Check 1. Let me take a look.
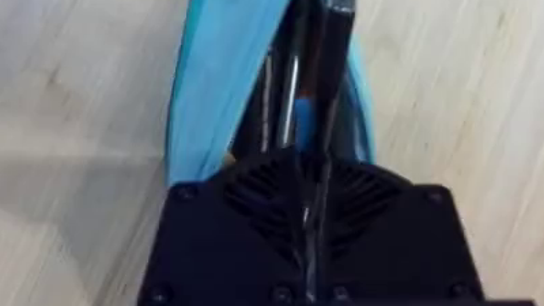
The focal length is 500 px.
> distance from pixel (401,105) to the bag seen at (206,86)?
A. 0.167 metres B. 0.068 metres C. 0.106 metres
A
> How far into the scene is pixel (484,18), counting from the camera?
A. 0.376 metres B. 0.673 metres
A
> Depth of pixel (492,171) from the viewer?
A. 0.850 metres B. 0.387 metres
B
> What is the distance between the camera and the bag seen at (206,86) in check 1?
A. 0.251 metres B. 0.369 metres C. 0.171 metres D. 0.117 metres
A
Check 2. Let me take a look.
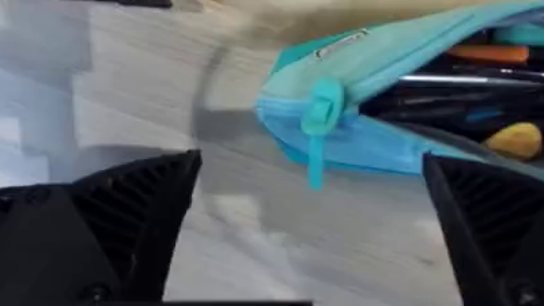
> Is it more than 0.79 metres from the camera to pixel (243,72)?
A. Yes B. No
B
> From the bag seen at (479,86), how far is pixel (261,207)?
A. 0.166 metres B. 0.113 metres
A
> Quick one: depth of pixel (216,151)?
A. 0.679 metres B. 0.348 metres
B
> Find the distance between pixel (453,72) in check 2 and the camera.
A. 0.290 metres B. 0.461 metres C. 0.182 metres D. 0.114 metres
A
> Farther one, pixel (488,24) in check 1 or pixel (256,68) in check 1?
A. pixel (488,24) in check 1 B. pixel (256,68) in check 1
A
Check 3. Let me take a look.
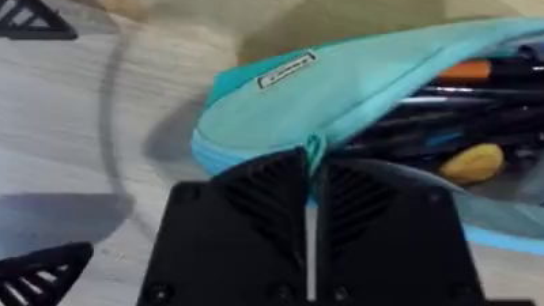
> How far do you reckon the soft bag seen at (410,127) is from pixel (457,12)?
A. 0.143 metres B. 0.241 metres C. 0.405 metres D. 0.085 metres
D
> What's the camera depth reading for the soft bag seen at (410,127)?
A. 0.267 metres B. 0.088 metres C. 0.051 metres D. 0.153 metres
A
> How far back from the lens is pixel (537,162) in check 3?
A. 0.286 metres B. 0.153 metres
A
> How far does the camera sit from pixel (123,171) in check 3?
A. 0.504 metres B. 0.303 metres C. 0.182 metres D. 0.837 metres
B
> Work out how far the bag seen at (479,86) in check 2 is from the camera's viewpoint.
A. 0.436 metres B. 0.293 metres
B
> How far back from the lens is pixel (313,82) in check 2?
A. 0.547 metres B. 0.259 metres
B
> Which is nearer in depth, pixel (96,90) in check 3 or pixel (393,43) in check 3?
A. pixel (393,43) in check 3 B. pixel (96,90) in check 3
A
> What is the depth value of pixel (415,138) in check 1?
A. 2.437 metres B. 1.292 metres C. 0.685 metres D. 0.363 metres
D
